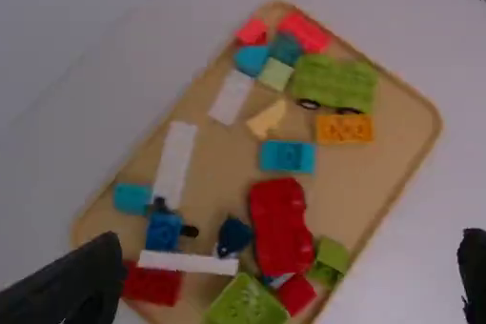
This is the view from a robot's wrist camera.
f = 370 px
If the photo were rotated 360 degrees, which side would the blue block at <131, 197> end up on, left or right? -> Left
Always grabbing the leftmost remaining item in view, which of the blue block at <131, 197> or the pale yellow block at <265, 121> gets picked second? -> The pale yellow block
If objects in the photo were listed from top to bottom, which of the blue block at <131, 197> or the pale yellow block at <265, 121> would come earlier? -> The pale yellow block
